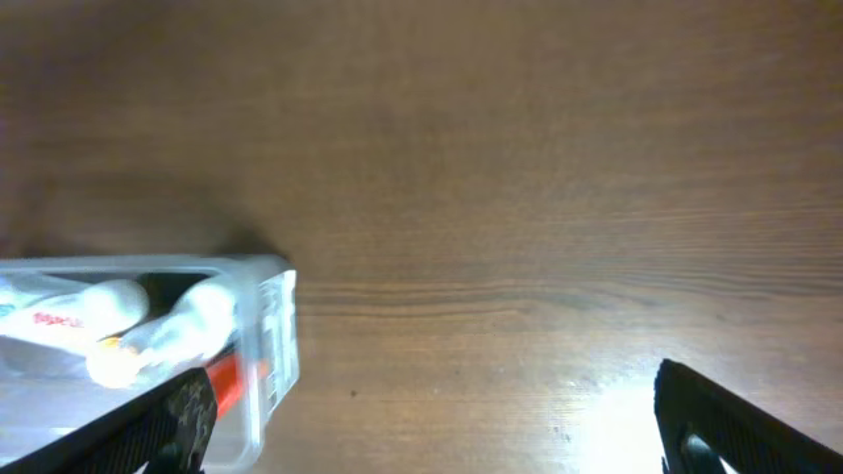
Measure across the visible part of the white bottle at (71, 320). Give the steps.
Physical span: about 5.5 cm
Edges: (69, 351), (75, 283)
Span in the image = sqrt((75 - 69)^2 + (351 - 283)^2) = 68 px
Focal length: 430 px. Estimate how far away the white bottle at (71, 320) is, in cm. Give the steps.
Depth = focal length * physical span / span in the image = 430 * 5.5 / 68 = 34.8 cm
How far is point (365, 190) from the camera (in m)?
0.34
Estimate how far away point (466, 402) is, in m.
0.34
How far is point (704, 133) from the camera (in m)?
0.31
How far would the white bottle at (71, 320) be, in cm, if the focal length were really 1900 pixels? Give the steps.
Depth = focal length * physical span / span in the image = 1900 * 5.5 / 68 = 153.7 cm
